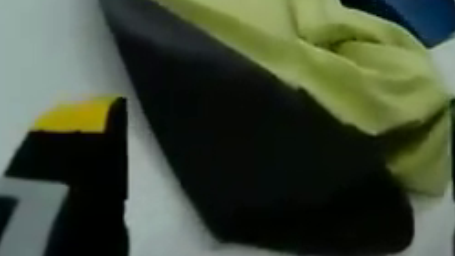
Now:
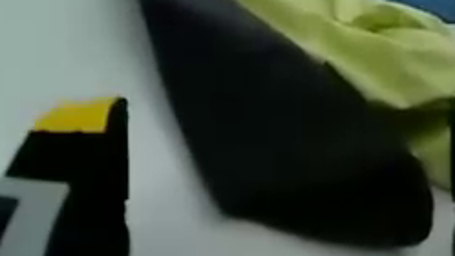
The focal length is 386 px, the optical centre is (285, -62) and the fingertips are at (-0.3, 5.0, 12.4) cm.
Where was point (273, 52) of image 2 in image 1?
[248, 78]
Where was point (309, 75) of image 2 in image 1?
[285, 101]
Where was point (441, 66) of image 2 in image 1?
[407, 90]
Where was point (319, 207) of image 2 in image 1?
[300, 226]
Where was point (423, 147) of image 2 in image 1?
[401, 162]
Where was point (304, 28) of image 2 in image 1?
[276, 54]
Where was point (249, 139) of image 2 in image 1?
[227, 164]
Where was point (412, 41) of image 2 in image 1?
[378, 63]
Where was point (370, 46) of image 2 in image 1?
[339, 70]
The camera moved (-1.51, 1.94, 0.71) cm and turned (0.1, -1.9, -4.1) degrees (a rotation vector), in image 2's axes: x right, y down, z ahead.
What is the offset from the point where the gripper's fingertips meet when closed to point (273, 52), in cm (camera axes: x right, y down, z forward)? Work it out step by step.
In image 1: (248, 78)
Lens distortion: too large to triangulate
Depth ≈ 21.1 cm
Right of the camera ≈ -0.7 cm
Down from the camera ≈ 6.4 cm
Offset = (right, down, depth) − fingertips = (-0.7, 6.4, 21.1) − (-0.3, 5.0, 12.4) = (-0.4, 1.4, 8.7) cm
If I closed now, would that point be between the fingertips? no
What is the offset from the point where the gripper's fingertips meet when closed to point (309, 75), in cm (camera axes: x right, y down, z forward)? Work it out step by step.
In image 1: (285, 101)
Lens distortion: too large to triangulate
Depth ≈ 20.4 cm
Right of the camera ≈ 1.3 cm
Down from the camera ≈ 7.6 cm
Offset = (right, down, depth) − fingertips = (1.3, 7.6, 20.4) − (-0.3, 5.0, 12.4) = (1.6, 2.6, 8.0) cm
If I closed now, would that point be between the fingertips? no
